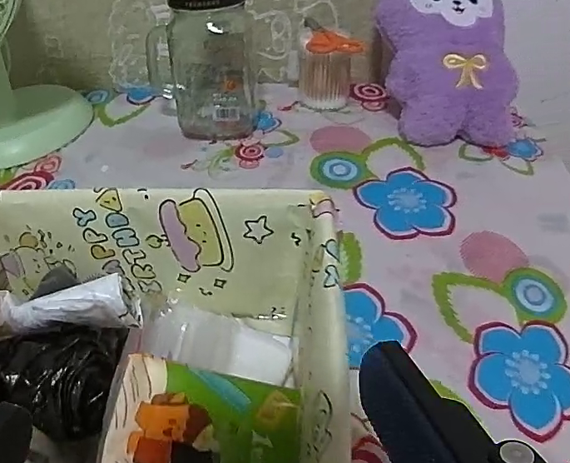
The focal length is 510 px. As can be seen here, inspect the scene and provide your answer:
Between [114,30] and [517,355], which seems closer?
[517,355]

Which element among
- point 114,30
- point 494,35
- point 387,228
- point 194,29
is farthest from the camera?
point 114,30

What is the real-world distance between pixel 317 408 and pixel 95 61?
54.0 cm

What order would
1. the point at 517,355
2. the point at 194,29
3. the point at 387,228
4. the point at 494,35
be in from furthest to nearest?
the point at 494,35, the point at 194,29, the point at 387,228, the point at 517,355

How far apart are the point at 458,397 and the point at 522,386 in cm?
4.3

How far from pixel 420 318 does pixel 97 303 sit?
196mm

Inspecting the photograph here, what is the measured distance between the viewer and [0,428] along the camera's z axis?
0.099m

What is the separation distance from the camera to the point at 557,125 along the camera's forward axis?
62.5 centimetres

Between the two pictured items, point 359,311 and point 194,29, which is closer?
point 359,311

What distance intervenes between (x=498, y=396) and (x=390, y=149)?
10.35 inches

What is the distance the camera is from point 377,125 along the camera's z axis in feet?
1.636

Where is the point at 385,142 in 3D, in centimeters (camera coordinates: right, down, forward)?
(9.7, -8.1, 47.4)

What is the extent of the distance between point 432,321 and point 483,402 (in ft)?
0.210

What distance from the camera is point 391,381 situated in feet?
0.349

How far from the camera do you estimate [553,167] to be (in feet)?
1.464

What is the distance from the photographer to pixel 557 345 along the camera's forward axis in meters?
0.288

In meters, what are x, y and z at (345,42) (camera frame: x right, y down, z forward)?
(0.064, -0.177, 0.466)

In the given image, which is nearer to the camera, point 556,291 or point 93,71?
point 556,291

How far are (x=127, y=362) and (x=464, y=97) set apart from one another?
0.386 metres

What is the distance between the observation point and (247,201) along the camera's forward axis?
0.238m

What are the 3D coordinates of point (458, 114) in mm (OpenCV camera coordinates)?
(164, -103, 449)

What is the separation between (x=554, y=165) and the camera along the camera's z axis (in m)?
0.449

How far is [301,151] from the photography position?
462 mm
